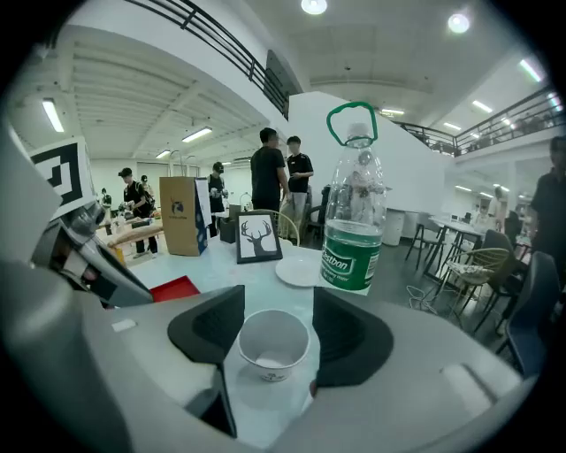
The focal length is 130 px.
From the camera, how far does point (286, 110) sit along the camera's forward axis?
3.00 metres

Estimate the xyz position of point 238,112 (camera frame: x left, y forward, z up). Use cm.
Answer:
(92.7, 229.4, 236.4)

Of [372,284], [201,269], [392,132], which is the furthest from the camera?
[392,132]

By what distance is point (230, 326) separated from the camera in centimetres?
6.8

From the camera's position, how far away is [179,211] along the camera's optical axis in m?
0.37

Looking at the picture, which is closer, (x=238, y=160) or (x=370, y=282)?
(x=370, y=282)

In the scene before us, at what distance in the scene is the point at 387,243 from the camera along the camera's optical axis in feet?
7.48

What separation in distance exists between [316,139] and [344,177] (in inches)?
128.72

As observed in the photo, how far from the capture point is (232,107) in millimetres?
2068

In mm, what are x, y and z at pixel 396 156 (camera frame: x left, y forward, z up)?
(-2401, 2103, 1410)

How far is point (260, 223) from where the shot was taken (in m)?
0.50

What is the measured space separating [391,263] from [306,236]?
1515 mm

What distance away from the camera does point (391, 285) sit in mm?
1145

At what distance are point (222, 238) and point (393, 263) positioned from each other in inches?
88.57

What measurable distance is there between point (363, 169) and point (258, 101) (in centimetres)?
281.6

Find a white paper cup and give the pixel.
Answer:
[272,345]

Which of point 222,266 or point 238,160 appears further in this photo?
point 238,160

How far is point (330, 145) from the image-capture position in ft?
8.60
